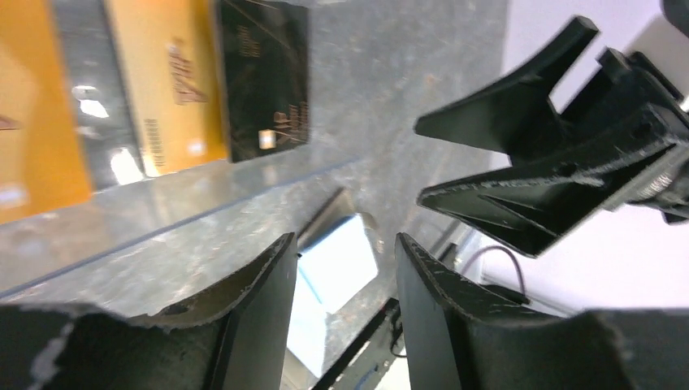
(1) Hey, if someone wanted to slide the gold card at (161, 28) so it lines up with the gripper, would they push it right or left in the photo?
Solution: right
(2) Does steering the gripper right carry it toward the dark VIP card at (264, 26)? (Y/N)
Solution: N
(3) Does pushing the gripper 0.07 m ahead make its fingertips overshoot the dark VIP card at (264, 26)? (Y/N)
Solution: N
